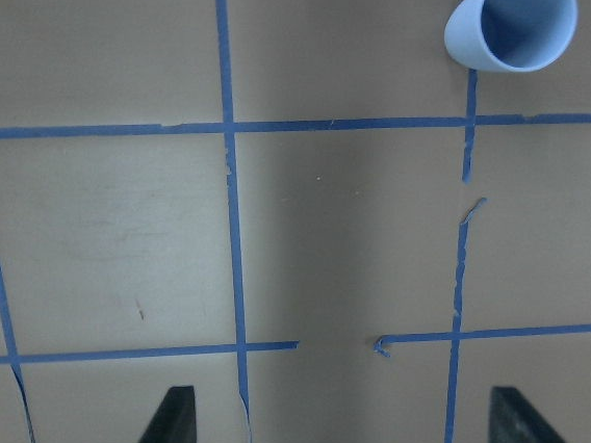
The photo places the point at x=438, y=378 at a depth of 0.55 metres.
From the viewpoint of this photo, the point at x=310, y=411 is 0.55 metres away.
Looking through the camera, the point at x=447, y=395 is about 0.56 metres away.
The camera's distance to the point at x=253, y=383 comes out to 0.54 metres.
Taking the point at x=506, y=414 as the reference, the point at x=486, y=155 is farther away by 0.36 metres.
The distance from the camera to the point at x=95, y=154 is 0.46 metres.
